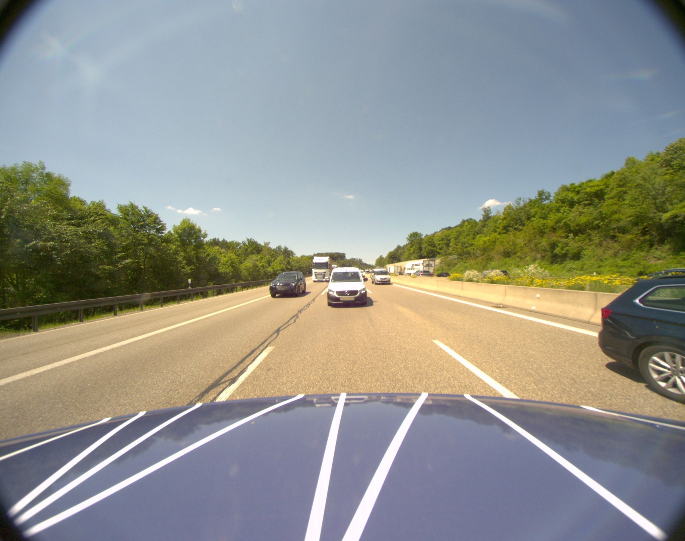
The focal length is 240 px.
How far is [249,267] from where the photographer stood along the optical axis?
37.0 meters

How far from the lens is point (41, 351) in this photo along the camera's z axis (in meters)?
5.74

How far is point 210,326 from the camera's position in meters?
8.02

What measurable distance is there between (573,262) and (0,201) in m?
54.9

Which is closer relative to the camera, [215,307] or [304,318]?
[304,318]

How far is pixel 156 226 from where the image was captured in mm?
20683

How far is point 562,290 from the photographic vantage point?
8.29m

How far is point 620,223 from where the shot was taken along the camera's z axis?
28423mm

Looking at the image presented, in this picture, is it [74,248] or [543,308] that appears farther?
[74,248]

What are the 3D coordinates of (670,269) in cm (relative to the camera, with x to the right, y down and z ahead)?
(3172, -32, 2338)

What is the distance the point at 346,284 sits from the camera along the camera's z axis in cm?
1187

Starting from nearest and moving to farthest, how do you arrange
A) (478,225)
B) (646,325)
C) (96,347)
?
(646,325) < (96,347) < (478,225)

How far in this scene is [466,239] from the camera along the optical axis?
231ft

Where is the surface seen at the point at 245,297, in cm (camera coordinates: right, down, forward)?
(-690, 173, 1696)

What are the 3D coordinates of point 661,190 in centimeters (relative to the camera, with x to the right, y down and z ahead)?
(3440, -894, 2602)

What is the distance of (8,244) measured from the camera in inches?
454

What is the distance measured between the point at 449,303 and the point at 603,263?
34589mm

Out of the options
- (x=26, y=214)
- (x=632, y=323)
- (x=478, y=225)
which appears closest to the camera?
(x=632, y=323)

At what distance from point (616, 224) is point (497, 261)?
74.3ft

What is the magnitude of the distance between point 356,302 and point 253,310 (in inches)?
196

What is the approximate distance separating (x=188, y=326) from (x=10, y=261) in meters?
12.5

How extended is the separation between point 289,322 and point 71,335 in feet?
21.4

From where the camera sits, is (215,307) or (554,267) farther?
(554,267)
